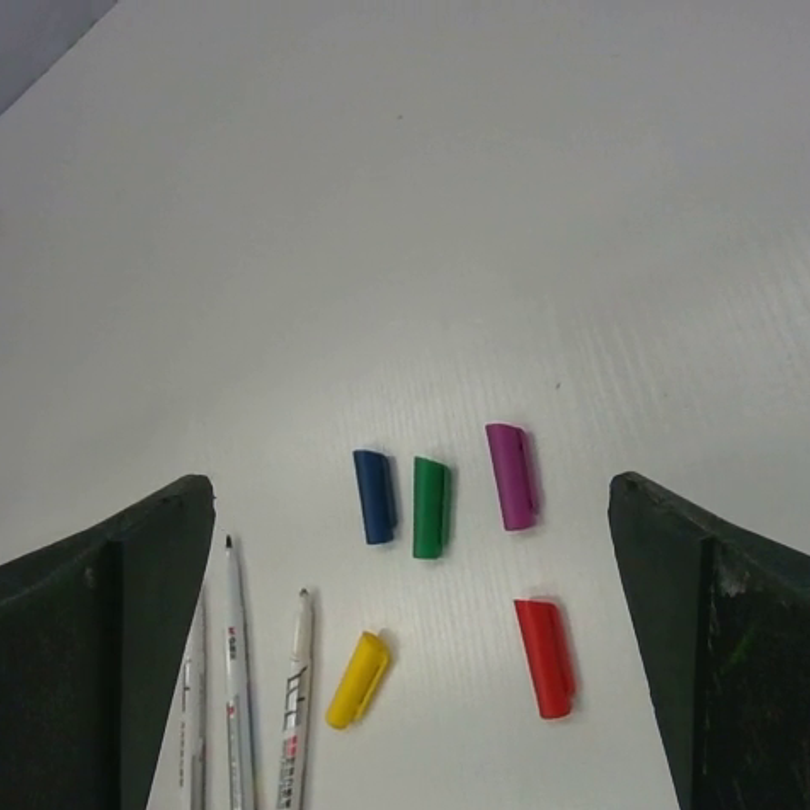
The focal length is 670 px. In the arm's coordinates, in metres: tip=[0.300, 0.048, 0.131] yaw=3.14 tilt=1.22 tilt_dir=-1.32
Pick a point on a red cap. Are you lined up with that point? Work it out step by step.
Red cap: pixel (541, 620)
Where the gripper would land if lowered vertically: (592, 525)
Offset right in the picture: about -0.019 m
Offset up in the picture: about -0.033 m
Picture right, in the arm's axes = (cos(yaw), sin(yaw)) = (cos(3.14), sin(3.14)) = (-1.000, 0.002)
Picture up, in the arm's axes = (-sin(yaw), cos(yaw)) = (-0.002, -1.000)
Move = offset right * picture right + offset up * picture up = -0.019 * (-1.000, 0.002) + (-0.033) * (-0.002, -1.000) = (0.019, 0.033) m
Goal = tip + move = (0.300, 0.048) + (0.019, 0.033) = (0.319, 0.081) m
Distance to move = sqrt(0.019^2 + 0.033^2) = 0.038 m
Lined up (within 0.02 m)? 0.038 >= 0.02, so no
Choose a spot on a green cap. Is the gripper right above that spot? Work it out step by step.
Green cap: pixel (431, 475)
Where the gripper would land if lowered vertically: (592, 525)
Offset right in the picture: about -0.062 m
Offset up in the picture: about 0.024 m
Picture right, in the arm's axes = (cos(yaw), sin(yaw)) = (cos(3.14), sin(3.14)) = (-1.000, 0.002)
Picture up, in the arm's axes = (-sin(yaw), cos(yaw)) = (-0.002, -1.000)
Move = offset right * picture right + offset up * picture up = -0.062 * (-1.000, 0.002) + 0.024 * (-0.002, -1.000) = (0.062, -0.024) m
Goal = tip + move = (0.300, 0.048) + (0.062, -0.024) = (0.362, 0.024) m
Distance to move = sqrt(0.062^2 + (-0.024)^2) = 0.066 m
Lined up (within 0.02 m)? 0.066 >= 0.02, so no
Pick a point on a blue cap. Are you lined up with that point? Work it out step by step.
Blue cap: pixel (371, 467)
Where the gripper would land if lowered vertically: (592, 525)
Offset right in the picture: about -0.092 m
Offset up in the picture: about 0.030 m
Picture right, in the arm's axes = (cos(yaw), sin(yaw)) = (cos(3.14), sin(3.14)) = (-1.000, 0.002)
Picture up, in the arm's axes = (-sin(yaw), cos(yaw)) = (-0.002, -1.000)
Move = offset right * picture right + offset up * picture up = -0.092 * (-1.000, 0.002) + 0.030 * (-0.002, -1.000) = (0.092, -0.030) m
Goal = tip + move = (0.300, 0.048) + (0.092, -0.030) = (0.392, 0.018) m
Distance to move = sqrt(0.092^2 + (-0.030)^2) = 0.097 m
Lined up (within 0.02 m)? 0.097 >= 0.02, so no
